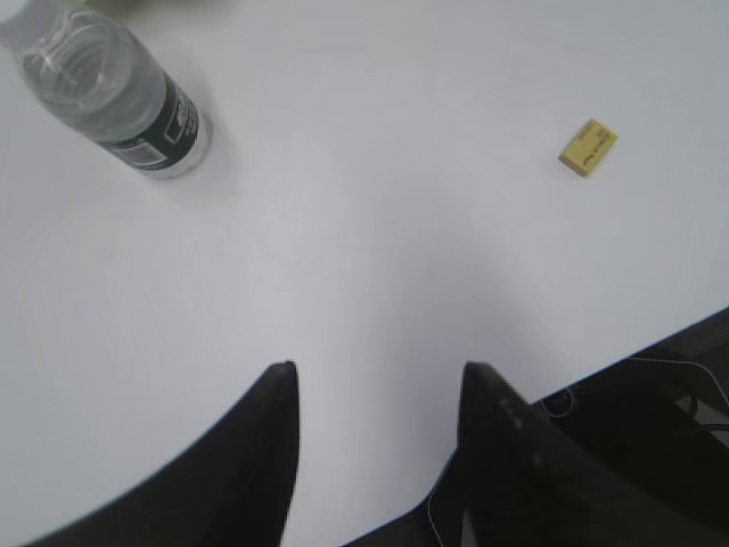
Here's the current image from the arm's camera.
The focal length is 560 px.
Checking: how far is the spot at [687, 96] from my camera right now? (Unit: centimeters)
37.9

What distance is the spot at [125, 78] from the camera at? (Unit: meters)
0.283

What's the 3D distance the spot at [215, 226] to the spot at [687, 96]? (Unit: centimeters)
32.9

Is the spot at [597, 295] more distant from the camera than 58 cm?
No

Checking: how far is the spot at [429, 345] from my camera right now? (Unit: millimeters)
363

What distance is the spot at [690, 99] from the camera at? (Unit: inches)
14.9

